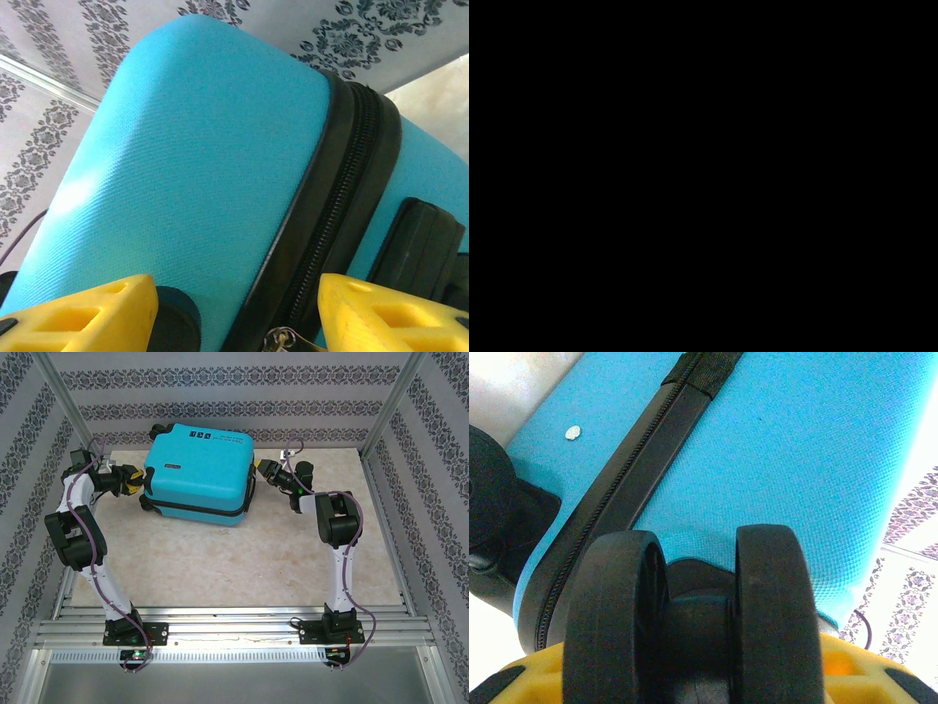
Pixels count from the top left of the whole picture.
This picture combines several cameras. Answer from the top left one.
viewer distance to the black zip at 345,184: 11.5 cm.
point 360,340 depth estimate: 6.5 cm.
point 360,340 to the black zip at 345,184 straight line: 6.2 cm.
